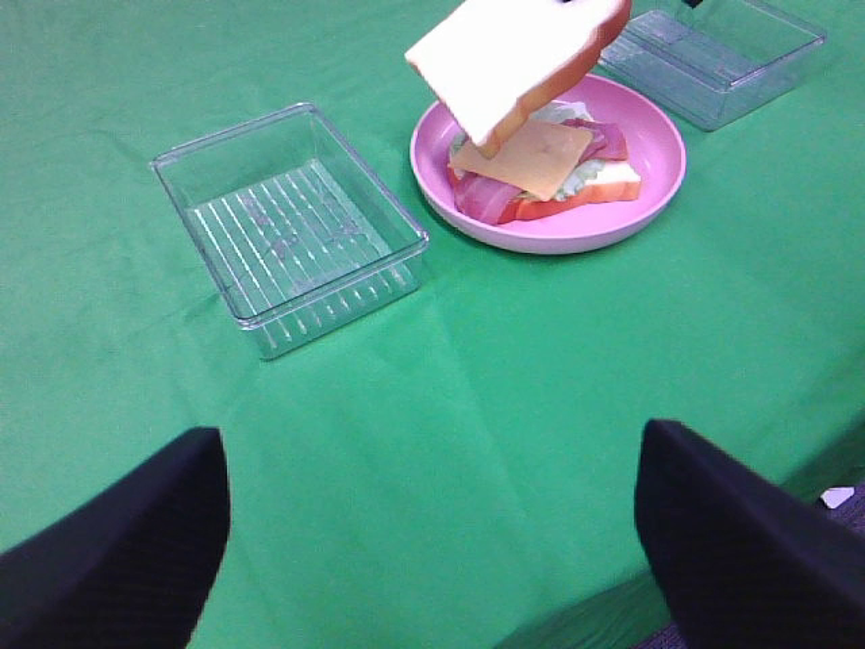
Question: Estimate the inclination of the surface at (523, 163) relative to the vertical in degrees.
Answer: 87 deg

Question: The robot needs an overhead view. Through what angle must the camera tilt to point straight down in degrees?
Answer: 38 deg

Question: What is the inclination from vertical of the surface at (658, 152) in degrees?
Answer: 45 deg

